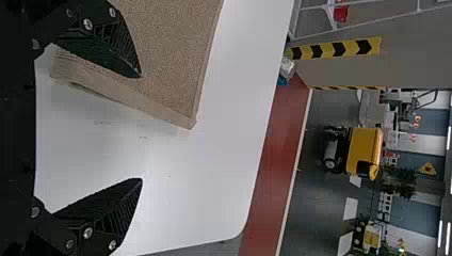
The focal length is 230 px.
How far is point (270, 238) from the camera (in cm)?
250.1
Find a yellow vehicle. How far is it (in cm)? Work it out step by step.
Position in the image: (352, 157)
Edge pixels: (351, 174), (354, 128)
Span in the image = √((354 - 351)² + (174 - 128)²) = 46 px
Real span ≈ 70.9 cm
Depth = focal length × real span / span in the image = 230 × 70.9 / 46 = 354.5 cm
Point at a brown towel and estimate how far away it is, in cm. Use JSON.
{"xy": [172, 24], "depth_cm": 27.9}
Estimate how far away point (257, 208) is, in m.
2.231
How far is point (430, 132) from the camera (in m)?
10.850
